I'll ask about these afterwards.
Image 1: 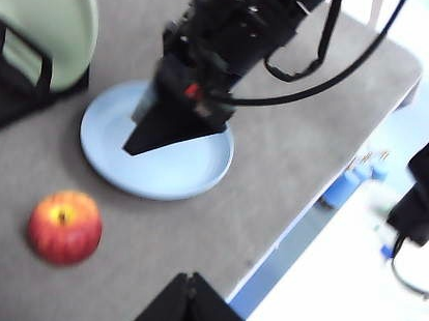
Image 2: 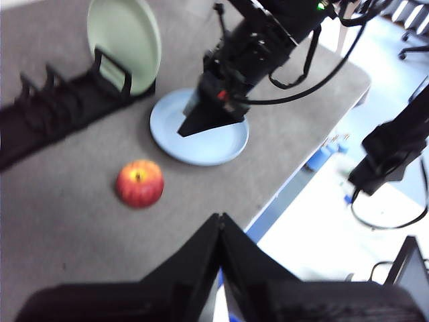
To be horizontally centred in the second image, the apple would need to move right.
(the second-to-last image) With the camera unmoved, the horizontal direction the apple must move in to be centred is right.
